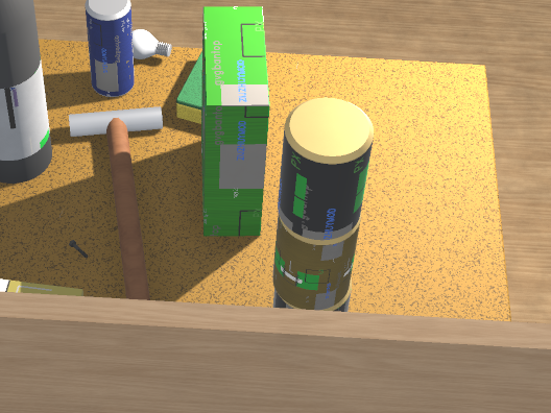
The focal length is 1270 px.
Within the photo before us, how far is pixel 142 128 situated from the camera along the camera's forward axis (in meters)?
1.516

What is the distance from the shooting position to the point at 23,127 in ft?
4.599

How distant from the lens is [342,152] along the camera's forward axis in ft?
3.380

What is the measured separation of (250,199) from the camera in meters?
1.385

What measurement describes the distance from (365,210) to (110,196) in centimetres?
29.6

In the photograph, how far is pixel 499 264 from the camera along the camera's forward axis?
142.9cm

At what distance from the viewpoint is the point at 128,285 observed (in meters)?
1.355

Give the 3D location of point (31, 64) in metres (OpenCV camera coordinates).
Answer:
(-0.260, -0.152, 1.350)

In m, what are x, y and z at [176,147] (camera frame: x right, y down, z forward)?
(-0.118, -0.070, 1.514)

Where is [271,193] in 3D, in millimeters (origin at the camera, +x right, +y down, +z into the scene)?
(-4, -15, 1477)

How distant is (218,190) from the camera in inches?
53.91

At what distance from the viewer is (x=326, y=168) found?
40.65 inches

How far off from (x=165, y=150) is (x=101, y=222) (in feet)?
0.429

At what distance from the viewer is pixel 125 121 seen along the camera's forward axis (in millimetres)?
1506
